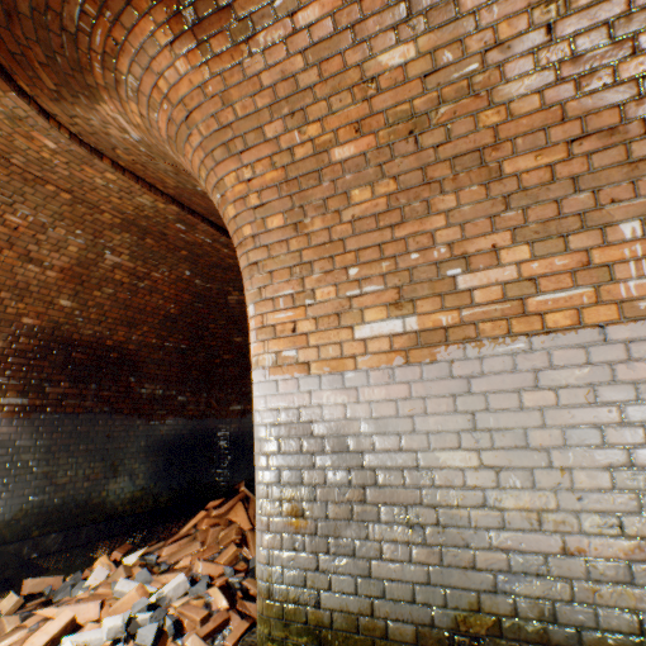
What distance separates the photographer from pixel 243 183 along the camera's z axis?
2821 mm

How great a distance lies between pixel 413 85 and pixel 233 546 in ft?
12.9

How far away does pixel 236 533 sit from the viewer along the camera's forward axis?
3.87m

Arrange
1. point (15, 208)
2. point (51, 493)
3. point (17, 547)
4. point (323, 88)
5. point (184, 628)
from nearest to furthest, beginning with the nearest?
point (323, 88), point (184, 628), point (15, 208), point (17, 547), point (51, 493)

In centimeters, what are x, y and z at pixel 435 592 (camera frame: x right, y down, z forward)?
(56, 134, 199)

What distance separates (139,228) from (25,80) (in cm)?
248

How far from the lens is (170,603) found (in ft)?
10.2

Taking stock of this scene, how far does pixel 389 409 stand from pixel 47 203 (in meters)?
4.95

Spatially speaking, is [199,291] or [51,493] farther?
[199,291]

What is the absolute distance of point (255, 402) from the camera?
2.74 m

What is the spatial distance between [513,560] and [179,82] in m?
3.39

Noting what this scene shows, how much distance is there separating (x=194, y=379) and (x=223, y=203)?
618 centimetres

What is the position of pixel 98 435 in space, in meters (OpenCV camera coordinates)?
(-3.62, 1.81, 6.52)

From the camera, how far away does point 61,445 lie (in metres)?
6.01

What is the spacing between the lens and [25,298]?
218 inches

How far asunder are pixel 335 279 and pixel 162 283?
5.20 m

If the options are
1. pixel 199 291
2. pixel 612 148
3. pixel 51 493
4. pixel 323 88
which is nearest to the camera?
pixel 612 148

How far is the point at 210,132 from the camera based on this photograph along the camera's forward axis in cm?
281

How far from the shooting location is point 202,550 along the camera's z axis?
374 cm

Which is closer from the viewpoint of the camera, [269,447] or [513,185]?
[513,185]

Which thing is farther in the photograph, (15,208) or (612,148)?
(15,208)

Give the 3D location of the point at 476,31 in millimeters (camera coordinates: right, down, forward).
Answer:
(785, -1486, 2079)

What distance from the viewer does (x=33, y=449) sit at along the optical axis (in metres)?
5.67
